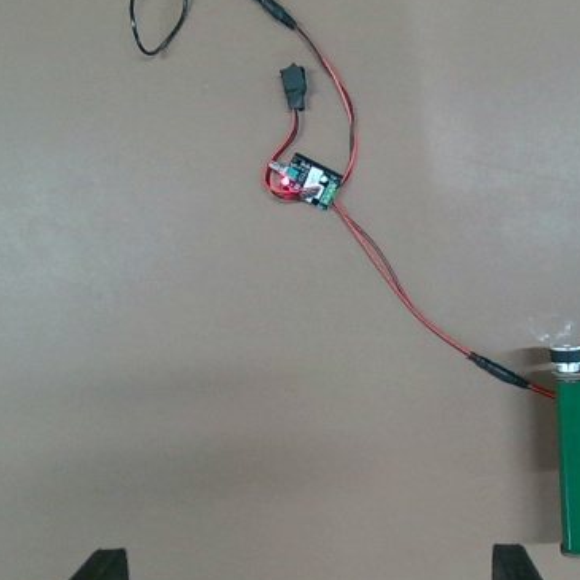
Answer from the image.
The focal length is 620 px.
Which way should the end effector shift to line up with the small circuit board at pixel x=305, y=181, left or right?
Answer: Left.
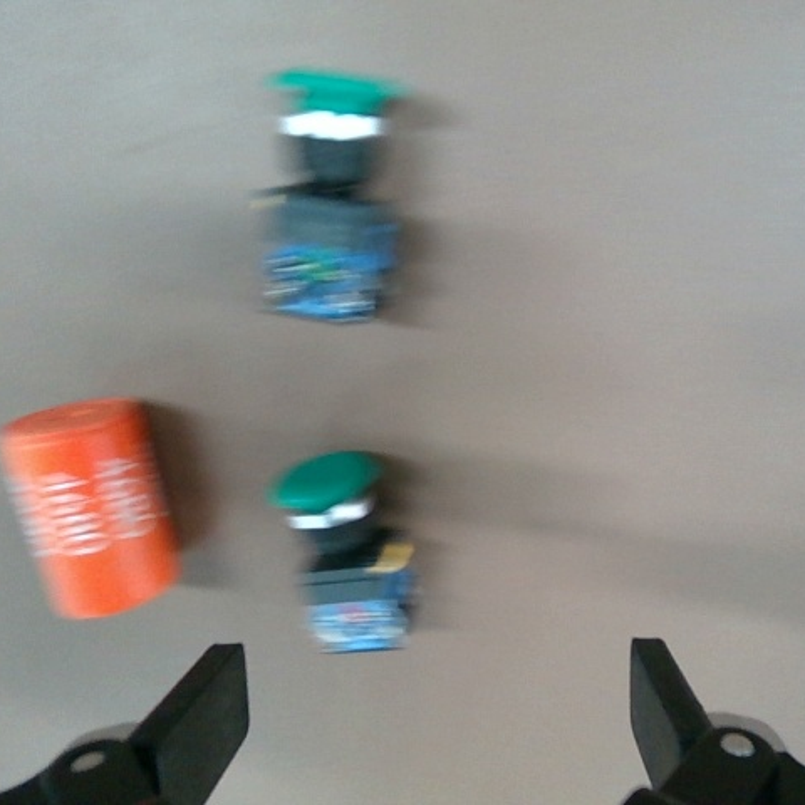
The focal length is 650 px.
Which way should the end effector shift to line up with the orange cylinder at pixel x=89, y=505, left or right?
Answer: Left.
